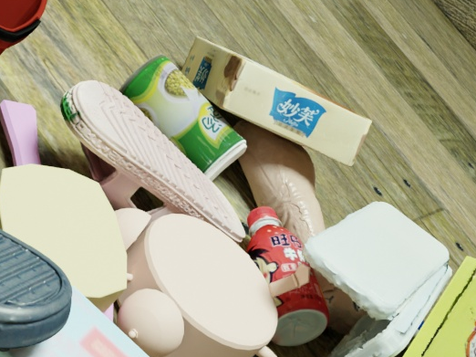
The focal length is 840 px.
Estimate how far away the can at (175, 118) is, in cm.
81.8
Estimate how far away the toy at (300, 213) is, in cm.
89.1
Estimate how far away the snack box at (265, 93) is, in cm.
89.9
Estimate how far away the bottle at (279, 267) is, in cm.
77.3
